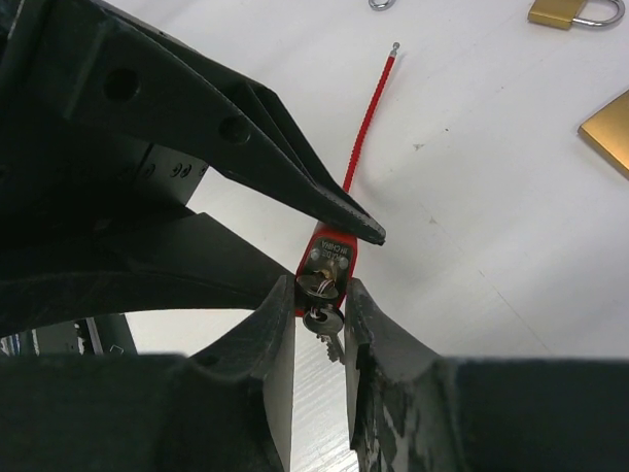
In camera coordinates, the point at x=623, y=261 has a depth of 0.226 m.
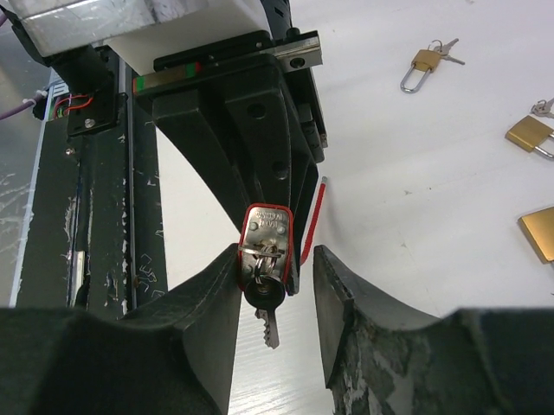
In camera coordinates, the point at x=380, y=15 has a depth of 0.515 m.
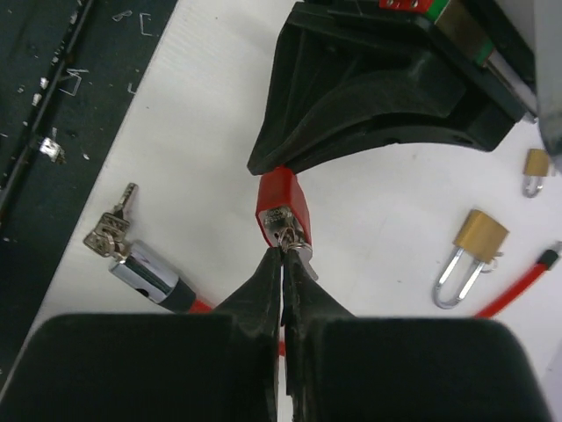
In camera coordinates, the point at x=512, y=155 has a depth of 0.390 m.
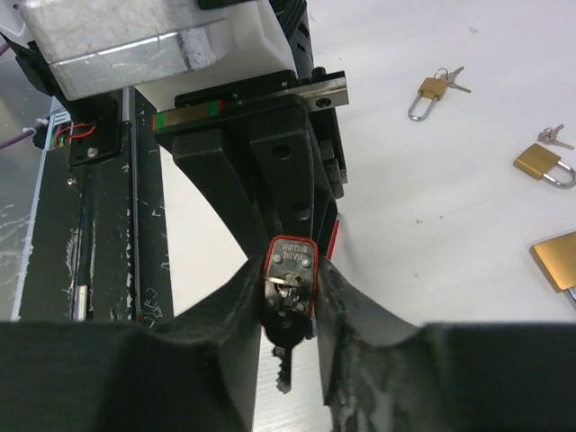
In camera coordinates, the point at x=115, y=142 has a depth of 0.485 m.
